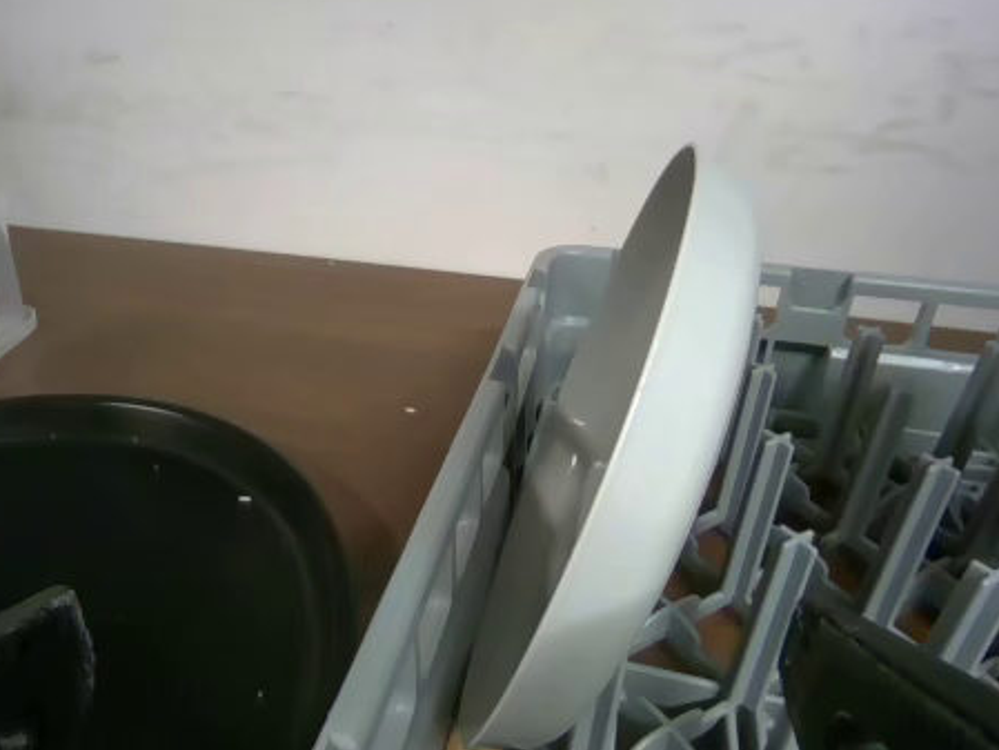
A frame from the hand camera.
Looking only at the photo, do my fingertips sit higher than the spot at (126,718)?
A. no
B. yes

B

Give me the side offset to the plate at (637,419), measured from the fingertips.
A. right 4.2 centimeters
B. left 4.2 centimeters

A

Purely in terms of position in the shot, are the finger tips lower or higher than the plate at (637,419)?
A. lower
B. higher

A

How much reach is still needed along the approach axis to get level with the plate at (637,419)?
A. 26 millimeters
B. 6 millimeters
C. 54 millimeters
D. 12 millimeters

C

